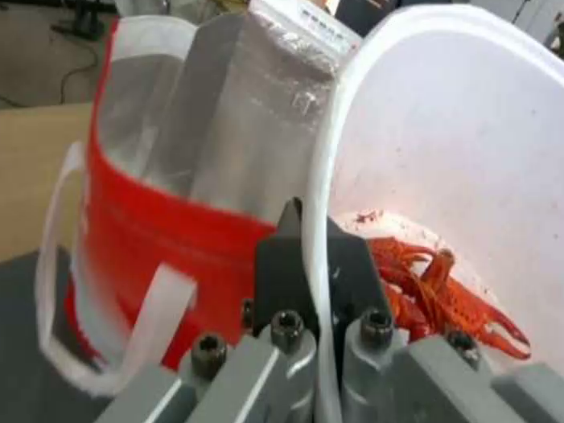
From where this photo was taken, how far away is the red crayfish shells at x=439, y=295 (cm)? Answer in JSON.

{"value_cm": 21.5}

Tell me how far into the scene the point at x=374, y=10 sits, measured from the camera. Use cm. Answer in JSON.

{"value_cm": 147.6}

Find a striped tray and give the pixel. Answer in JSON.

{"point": null}

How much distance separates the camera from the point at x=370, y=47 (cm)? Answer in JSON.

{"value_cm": 15.6}

